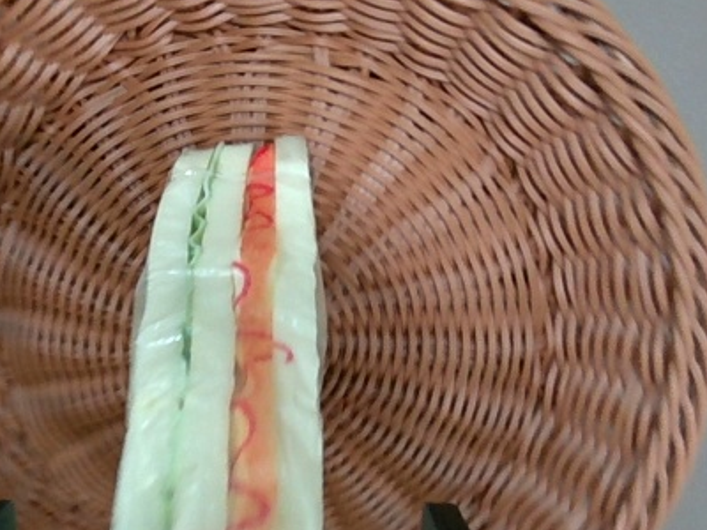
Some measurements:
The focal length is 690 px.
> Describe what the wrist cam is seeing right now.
The camera is looking down at a round, brown woven surface with a braided rim. A long item that looks like a toy or packaged sandwich lies on it, with pale layers, a wavy green strip and an orange-red strip. A bit of plain grey background shows in the top right corner.
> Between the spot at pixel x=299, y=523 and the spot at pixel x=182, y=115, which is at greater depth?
The spot at pixel x=182, y=115.
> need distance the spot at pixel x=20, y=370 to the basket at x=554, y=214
21.3 cm.
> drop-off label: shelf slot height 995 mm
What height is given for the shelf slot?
The shelf slot height is given as 995 mm.
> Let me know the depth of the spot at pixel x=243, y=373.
17.3 cm.
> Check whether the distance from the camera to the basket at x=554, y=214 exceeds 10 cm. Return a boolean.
True
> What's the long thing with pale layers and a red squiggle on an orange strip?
It looks like a sandwich, possibly a toy or a packaged one.
